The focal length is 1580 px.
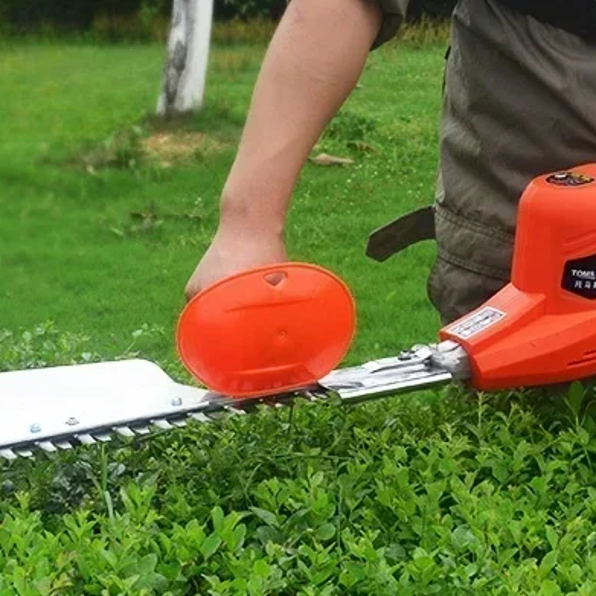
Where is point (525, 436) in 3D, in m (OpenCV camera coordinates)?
(0.41, 0.25, 2.90)

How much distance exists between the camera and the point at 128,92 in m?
9.73

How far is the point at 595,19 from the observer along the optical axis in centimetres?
275

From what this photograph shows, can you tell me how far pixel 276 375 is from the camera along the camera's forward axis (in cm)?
236

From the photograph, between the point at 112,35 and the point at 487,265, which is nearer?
the point at 487,265

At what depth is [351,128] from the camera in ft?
24.0

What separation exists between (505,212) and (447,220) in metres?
0.15

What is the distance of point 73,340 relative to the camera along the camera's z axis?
13.4ft

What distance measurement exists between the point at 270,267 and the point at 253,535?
55 centimetres

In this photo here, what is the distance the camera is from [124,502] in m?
2.60

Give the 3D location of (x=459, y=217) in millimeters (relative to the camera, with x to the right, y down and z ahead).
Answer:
(299, -150, 2967)

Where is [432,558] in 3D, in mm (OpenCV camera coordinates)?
(193, 377, 2306)

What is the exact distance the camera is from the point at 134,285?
6189 mm

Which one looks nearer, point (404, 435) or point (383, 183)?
point (404, 435)

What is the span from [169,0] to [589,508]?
9625mm

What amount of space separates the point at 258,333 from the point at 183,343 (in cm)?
11

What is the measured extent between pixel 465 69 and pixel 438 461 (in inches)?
28.8

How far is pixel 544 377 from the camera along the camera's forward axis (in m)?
2.65

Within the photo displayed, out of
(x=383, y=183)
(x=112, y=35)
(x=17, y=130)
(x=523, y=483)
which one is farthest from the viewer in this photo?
(x=112, y=35)

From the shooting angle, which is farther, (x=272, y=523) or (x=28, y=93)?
(x=28, y=93)

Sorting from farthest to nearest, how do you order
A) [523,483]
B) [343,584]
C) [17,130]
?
[17,130] > [523,483] > [343,584]

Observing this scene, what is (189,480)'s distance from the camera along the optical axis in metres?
2.73

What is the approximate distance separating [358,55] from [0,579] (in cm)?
98
